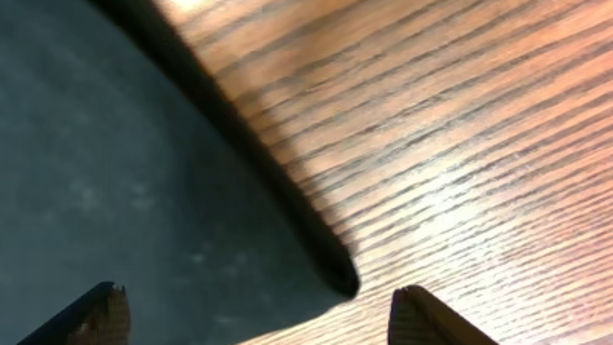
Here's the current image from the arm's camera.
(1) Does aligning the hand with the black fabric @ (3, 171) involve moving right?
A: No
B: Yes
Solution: A
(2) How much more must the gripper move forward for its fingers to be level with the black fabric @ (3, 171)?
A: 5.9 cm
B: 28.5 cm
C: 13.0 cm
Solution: A
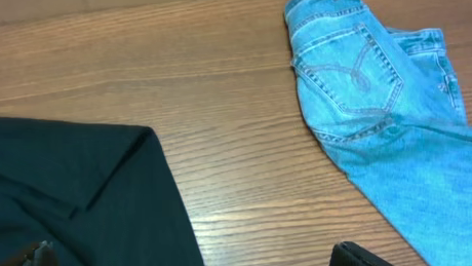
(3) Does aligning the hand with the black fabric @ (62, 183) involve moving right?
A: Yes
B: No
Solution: B
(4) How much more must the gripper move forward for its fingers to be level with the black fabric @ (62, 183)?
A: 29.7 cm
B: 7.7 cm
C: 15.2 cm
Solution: A
